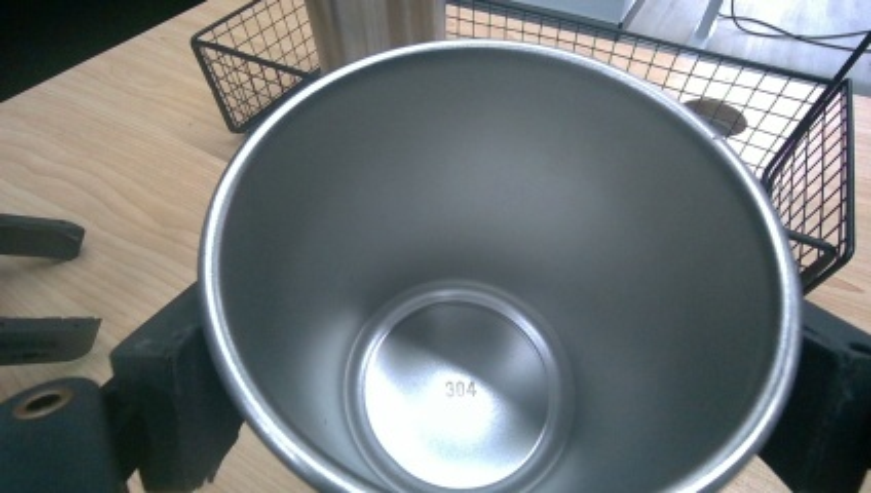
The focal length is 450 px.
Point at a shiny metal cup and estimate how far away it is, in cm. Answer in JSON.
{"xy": [500, 288], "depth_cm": 11.9}
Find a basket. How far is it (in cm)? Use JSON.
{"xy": [263, 42], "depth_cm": 46.0}
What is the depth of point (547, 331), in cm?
11.4
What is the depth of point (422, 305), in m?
0.122
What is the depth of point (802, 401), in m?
0.067
